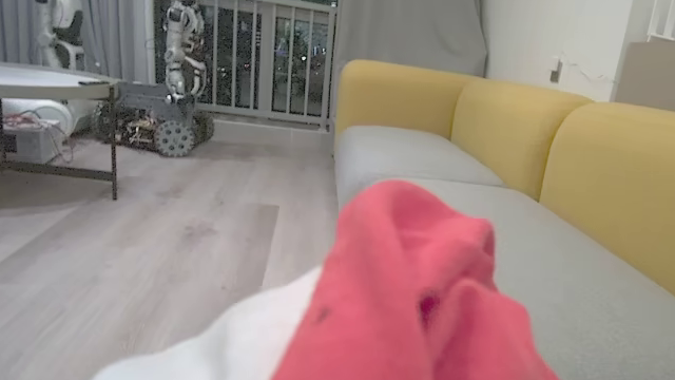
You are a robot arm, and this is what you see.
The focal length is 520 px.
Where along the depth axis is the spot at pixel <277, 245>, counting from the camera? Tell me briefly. In camera coordinates, the spot at pixel <277, 245> has a depth of 198cm.
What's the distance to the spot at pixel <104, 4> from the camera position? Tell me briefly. Measured from the camera, the spot at pixel <104, 4> is 346cm away.
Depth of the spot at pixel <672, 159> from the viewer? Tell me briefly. Relative to the camera, the spot at pixel <672, 159> sits at a depth of 104cm.
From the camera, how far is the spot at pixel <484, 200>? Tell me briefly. The camera sees the spot at pixel <484, 200> at a depth of 143cm.
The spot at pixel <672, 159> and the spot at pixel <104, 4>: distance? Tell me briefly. distance from the spot at pixel <672, 159> to the spot at pixel <104, 4> is roughly 337cm
